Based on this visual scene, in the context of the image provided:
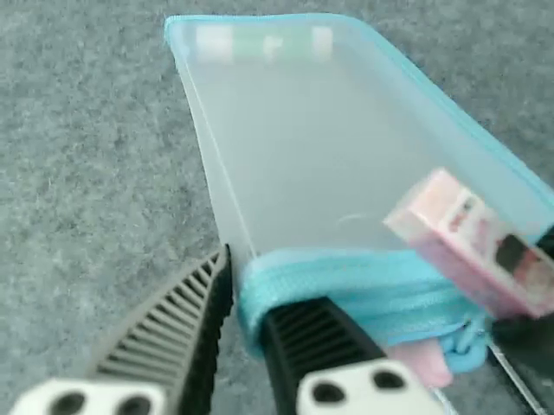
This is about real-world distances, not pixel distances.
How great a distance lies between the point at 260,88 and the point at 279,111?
20 mm

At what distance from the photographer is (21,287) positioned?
0.167 m

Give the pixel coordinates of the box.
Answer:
(472, 243)

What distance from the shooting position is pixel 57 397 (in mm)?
70

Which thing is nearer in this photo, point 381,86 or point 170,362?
point 170,362

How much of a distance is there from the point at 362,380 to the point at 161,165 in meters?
0.148

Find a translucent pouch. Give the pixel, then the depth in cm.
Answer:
(329, 147), 20.2 cm

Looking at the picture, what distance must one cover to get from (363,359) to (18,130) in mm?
197

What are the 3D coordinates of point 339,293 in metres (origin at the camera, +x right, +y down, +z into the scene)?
(0.018, 0.023, 0.104)

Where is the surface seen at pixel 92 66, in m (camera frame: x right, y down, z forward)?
(-0.097, -0.077, 0.216)

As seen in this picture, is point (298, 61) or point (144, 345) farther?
point (298, 61)

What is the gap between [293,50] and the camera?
23.8 centimetres

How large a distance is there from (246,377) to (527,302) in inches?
4.22

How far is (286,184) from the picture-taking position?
0.182 m

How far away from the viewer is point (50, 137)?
19.5cm

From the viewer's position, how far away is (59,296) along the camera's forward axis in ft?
0.548

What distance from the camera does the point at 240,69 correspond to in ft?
0.746

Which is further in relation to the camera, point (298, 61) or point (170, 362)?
point (298, 61)

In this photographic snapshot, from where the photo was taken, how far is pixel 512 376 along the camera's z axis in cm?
17.5
